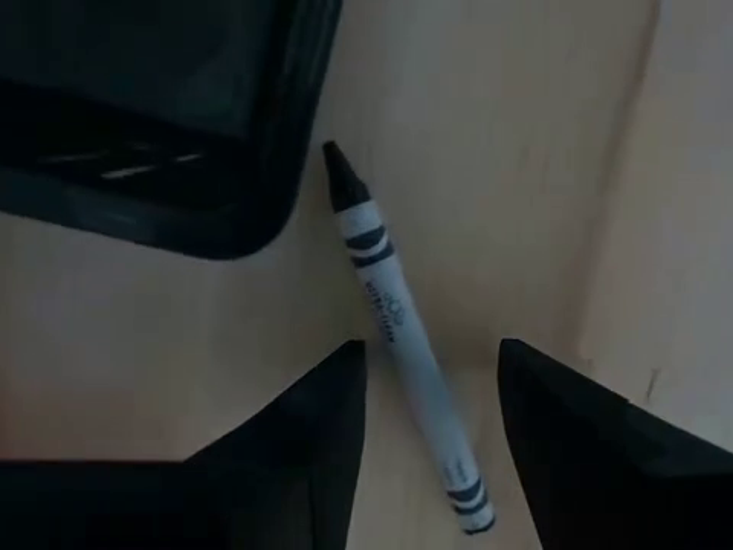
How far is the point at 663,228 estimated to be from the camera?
0.352ft

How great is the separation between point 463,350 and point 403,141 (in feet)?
0.153

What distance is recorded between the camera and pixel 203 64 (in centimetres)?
9.8

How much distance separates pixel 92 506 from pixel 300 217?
7.3 cm

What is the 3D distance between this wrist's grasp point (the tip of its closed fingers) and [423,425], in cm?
1.5

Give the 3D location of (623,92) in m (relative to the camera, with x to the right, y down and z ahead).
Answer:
(0.054, -0.039, 0.103)

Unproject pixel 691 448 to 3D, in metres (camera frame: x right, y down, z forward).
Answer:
(0.041, 0.022, 0.060)

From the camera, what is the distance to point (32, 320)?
10.3 centimetres

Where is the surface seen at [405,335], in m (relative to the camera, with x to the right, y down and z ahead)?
(0.008, 0.013, 0.105)

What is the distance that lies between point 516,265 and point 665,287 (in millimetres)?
35

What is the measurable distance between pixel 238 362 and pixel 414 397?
3.9 centimetres

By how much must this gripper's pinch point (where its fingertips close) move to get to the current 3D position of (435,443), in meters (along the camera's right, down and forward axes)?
(0.001, 0.019, 0.001)

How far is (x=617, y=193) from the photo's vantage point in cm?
10.6

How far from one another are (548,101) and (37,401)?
124mm

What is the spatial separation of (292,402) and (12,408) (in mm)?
70

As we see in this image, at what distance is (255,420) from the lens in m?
0.070

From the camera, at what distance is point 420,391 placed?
10.8cm

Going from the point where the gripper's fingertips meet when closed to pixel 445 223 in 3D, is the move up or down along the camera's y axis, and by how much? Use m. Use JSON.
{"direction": "up", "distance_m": 0.030}

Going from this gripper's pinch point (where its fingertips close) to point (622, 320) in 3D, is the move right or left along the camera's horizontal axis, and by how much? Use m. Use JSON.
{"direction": "right", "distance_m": 0.043}

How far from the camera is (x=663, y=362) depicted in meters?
0.112

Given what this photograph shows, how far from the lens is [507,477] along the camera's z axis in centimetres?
11.4

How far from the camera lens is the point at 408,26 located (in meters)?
0.099
